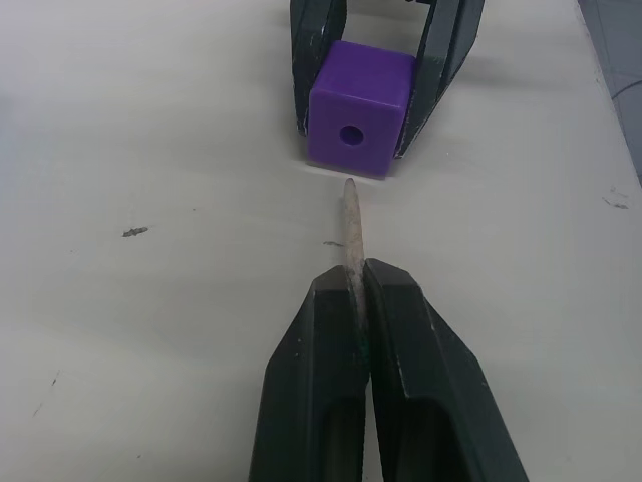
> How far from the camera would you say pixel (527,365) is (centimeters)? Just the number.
10
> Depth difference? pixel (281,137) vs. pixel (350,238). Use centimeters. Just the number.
3
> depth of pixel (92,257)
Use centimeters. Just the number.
12
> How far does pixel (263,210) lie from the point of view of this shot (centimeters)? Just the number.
13
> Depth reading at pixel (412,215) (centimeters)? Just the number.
13
